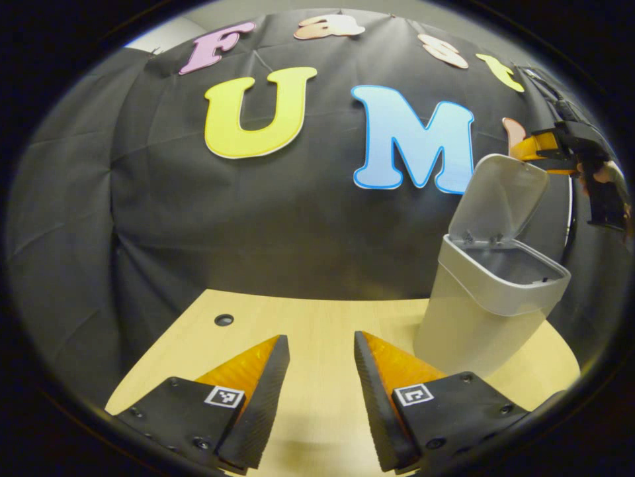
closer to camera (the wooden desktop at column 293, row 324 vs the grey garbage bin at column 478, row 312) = grey garbage bin
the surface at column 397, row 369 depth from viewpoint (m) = 0.09
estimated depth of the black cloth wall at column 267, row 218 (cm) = 56
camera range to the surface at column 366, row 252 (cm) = 57
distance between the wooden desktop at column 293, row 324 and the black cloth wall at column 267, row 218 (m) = 0.33
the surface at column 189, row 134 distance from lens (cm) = 50
